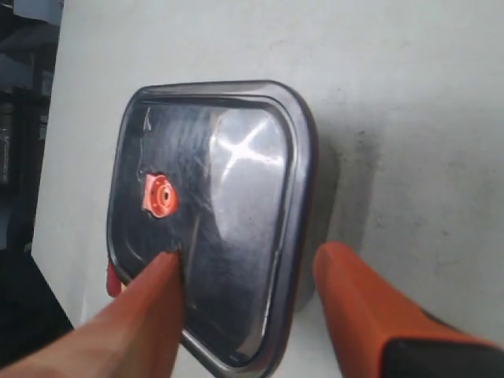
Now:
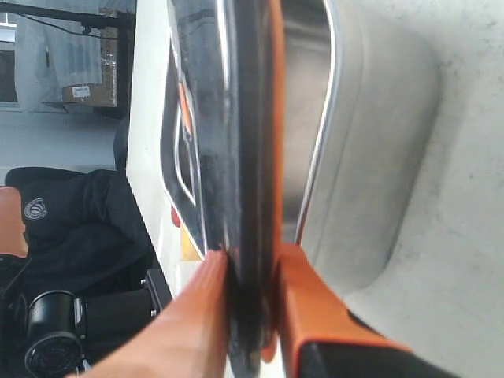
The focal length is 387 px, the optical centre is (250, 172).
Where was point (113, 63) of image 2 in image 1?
[6, 138]
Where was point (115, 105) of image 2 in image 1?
[6, 181]
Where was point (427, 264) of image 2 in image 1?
hidden
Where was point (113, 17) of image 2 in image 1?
[8, 93]
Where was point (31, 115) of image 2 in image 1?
out of view
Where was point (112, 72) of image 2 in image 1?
[3, 147]
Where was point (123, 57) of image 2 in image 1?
[17, 131]
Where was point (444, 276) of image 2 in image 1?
hidden
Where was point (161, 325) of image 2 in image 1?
on the gripper
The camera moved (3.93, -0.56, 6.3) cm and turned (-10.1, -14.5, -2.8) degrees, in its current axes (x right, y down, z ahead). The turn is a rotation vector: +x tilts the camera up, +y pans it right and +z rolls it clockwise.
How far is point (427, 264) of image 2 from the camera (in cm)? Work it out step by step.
In image 1: hidden, so can't triangulate
Depth ≈ 16.0 cm
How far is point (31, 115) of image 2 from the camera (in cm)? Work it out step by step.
In image 1: out of view, so can't triangulate
Depth ≈ 217.5 cm
